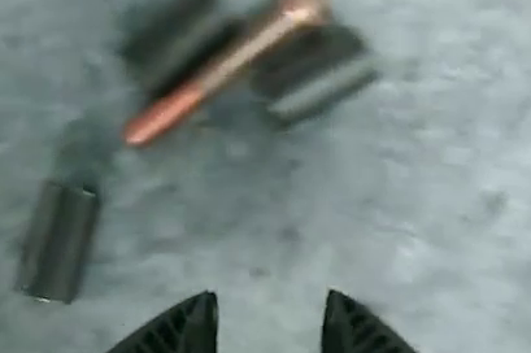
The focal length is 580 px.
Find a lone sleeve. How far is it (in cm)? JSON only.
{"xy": [59, 239], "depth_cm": 17.3}
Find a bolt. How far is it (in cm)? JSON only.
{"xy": [222, 59], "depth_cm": 17.7}
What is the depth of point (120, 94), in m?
0.184
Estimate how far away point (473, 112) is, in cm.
18.0
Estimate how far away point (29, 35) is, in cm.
18.7
